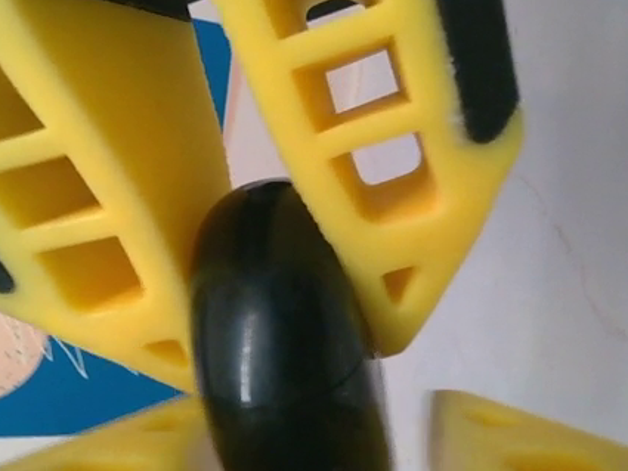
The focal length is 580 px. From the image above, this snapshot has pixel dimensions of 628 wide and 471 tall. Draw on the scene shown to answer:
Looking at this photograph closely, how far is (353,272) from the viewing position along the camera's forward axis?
0.232 ft

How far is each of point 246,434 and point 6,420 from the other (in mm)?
578

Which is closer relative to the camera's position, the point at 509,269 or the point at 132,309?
the point at 132,309

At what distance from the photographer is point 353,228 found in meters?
0.07

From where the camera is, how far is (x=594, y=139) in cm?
29.1

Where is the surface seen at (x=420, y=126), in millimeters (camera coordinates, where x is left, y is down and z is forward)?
(-11, -11, 58)

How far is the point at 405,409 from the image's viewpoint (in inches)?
17.78

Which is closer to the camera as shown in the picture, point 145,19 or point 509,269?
point 145,19

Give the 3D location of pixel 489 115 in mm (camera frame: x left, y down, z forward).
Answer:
(-18, -12, 57)

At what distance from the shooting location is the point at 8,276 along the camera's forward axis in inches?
2.70

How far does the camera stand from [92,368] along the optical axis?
1.876ft

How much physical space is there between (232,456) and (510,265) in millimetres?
304

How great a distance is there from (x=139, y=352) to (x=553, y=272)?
28.1 centimetres

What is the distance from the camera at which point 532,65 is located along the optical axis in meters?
0.34

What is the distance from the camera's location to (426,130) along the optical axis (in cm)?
5.9

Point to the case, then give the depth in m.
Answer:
[288,368], 0.067 m

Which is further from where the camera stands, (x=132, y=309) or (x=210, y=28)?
(x=210, y=28)
